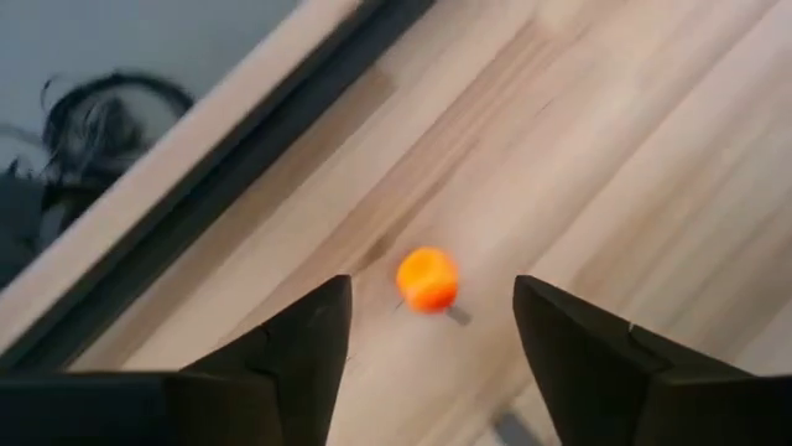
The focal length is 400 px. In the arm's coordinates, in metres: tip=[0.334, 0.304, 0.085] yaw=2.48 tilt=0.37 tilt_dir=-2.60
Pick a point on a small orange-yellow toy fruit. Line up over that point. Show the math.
Small orange-yellow toy fruit: at (427, 276)
Going straight down, the gripper lands at: (397, 265)
Error right in the image ≈ 0.012 m
Error up in the image ≈ -0.004 m
Image right, in the arm's axes = (cos(yaw), sin(yaw)) = (cos(2.48), sin(2.48)) = (-0.789, 0.614)
Image up, in the arm's axes = (-sin(yaw), cos(yaw)) = (-0.614, -0.789)
Move = error right * image right + error up * image up = 0.012 * (-0.789, 0.614) + (-0.004) * (-0.614, -0.789) = (-0.007, 0.011) m
New position = tip + move = (0.334, 0.304) + (-0.007, 0.011) = (0.327, 0.315) m
Length of the move = sqrt((-0.007)^2 + 0.011^2) = 0.013 m
Already lined up (within 0.02 m)? 0.013 < 0.02, so yes
